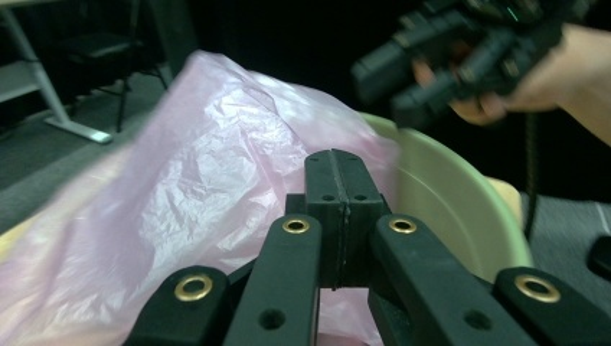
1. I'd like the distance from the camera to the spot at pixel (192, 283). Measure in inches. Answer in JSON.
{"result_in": 2.4}
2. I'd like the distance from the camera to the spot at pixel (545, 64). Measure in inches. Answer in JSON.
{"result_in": 8.1}
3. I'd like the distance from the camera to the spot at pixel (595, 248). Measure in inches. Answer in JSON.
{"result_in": 15.8}
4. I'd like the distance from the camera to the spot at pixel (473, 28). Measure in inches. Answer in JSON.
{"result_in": 8.2}
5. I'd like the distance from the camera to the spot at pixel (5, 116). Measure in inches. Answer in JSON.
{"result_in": 69.2}
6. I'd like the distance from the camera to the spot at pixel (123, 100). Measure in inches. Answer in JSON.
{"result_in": 71.0}
